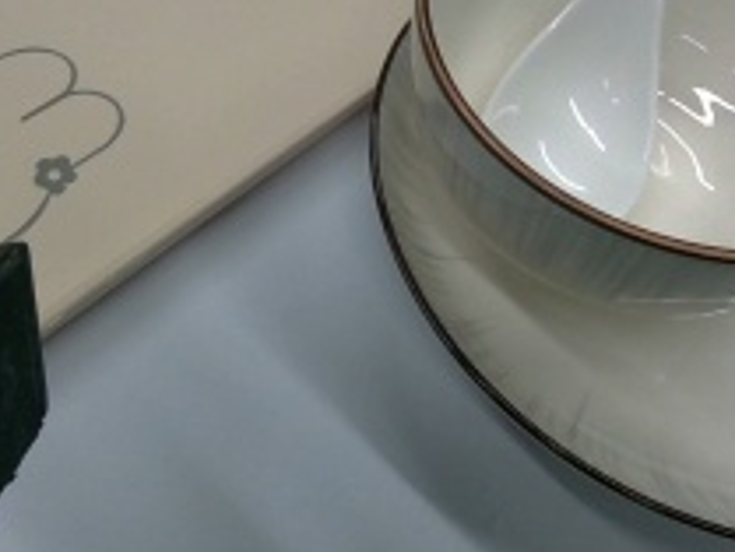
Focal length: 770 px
Quick one: depth of pixel column 96, row 420? A rough figure will do.
18 centimeters
How far into the scene is pixel column 286, row 515, counting from the camera? A rough figure will do.
17 centimeters
Give the depth of pixel column 511, row 321 relative to the camera. A rough figure will do.
19 centimeters
Pixel column 297, row 448 and pixel column 272, row 131: which is further from the camera?
Pixel column 272, row 131
quick q: pixel column 79, row 363 under 7.6 centimeters from the cam?
Nope
Along the viewing direction, how far away is pixel column 318, row 286? A rough figure will do.
20 centimeters
Give me the direct distance from pixel column 272, row 131 to pixel column 79, row 363. A rough figure will do.
8 centimeters
